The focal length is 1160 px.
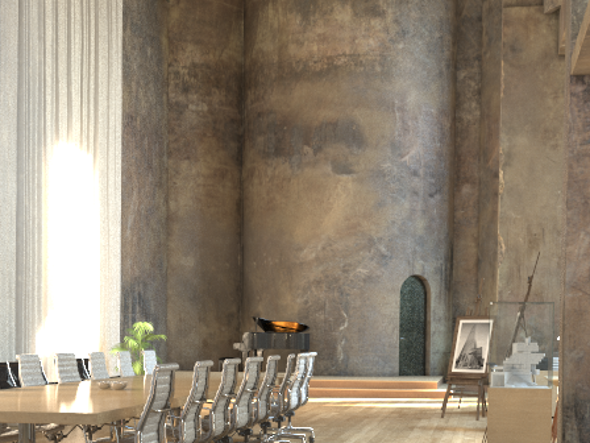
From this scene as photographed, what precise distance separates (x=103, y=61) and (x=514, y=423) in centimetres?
1331

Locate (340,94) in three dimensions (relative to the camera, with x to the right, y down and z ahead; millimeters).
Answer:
(984, -2745, 26229)

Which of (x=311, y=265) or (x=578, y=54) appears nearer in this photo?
(x=578, y=54)

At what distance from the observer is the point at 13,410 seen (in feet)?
20.9

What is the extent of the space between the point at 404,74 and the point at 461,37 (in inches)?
88.6

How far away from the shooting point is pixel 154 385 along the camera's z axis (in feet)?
21.8

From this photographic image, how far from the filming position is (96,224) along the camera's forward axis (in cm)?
2127

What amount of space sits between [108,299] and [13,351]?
461 cm

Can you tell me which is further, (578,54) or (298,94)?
(298,94)

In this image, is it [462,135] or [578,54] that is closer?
[578,54]

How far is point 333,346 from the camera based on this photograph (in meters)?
25.7

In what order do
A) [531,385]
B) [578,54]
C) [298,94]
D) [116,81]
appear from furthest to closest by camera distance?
1. [298,94]
2. [531,385]
3. [116,81]
4. [578,54]

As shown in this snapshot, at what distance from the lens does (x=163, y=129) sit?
26679mm

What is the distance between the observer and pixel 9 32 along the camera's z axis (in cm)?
1770

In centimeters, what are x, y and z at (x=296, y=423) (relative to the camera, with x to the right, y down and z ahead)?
(3, 277, 1571)

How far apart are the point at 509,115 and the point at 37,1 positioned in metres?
7.70

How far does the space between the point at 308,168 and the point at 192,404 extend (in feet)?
61.3

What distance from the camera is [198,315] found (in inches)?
1060

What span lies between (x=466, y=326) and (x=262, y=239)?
10.1 m

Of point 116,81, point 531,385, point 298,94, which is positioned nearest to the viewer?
point 116,81

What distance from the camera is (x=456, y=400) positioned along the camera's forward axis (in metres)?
22.4

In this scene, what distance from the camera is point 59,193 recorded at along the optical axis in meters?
19.4

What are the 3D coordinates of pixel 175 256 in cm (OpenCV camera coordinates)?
(-276, 81, 2682)
